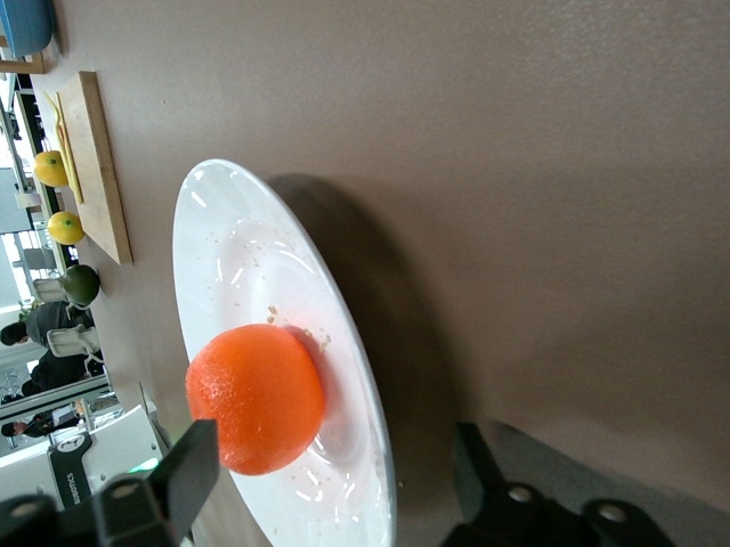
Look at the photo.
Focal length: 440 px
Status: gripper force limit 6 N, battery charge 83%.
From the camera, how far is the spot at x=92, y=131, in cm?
53.1 centimetres
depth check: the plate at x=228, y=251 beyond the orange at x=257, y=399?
yes
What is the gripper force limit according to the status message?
The gripper force limit is 6 N.
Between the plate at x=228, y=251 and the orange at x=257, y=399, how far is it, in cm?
10.0 centimetres
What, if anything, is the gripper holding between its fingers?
The gripper does not appear to be holding anything.
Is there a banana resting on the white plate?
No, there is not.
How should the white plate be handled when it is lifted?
Keep it level and grip the rim gently.
